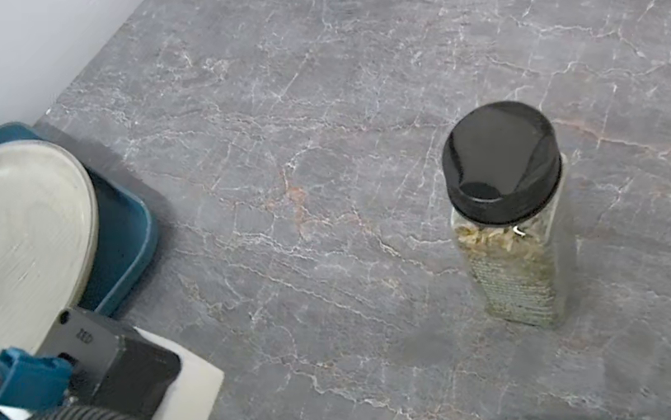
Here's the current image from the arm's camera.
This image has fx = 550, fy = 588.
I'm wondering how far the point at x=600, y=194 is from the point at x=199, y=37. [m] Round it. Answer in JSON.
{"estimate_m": 0.34}
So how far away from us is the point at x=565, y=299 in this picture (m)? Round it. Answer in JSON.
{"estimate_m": 0.25}
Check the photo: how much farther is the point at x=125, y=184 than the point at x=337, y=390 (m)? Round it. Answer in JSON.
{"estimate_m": 0.16}
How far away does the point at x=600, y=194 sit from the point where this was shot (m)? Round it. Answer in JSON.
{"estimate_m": 0.28}
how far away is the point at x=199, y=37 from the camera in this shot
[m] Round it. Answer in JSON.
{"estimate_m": 0.50}
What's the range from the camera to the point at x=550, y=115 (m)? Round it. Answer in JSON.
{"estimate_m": 0.32}
